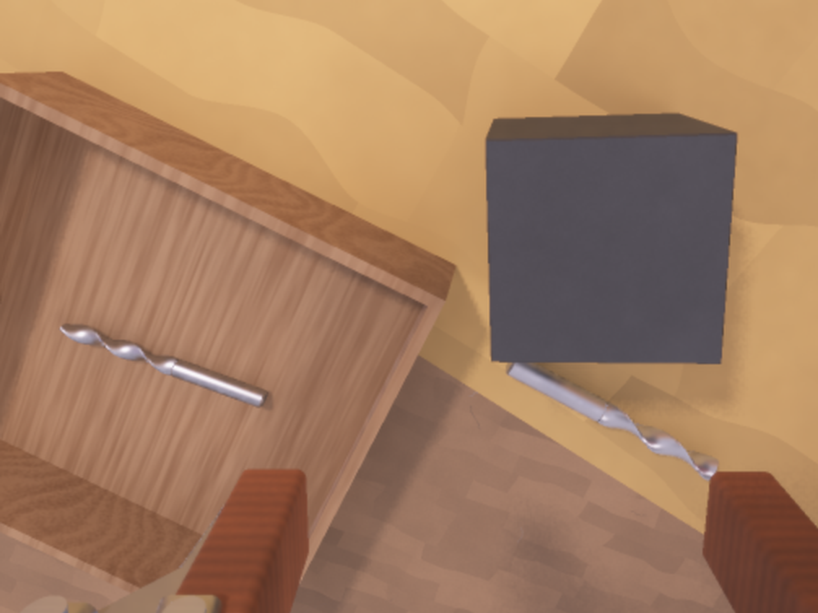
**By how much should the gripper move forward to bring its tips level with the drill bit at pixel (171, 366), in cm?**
12cm.

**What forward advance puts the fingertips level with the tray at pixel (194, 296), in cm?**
13cm.

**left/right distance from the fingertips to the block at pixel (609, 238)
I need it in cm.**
Right 3cm.

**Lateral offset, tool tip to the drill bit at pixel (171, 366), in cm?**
Left 11cm.

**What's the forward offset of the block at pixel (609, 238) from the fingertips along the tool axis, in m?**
0.06m.

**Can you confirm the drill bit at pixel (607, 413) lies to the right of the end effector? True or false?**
True.

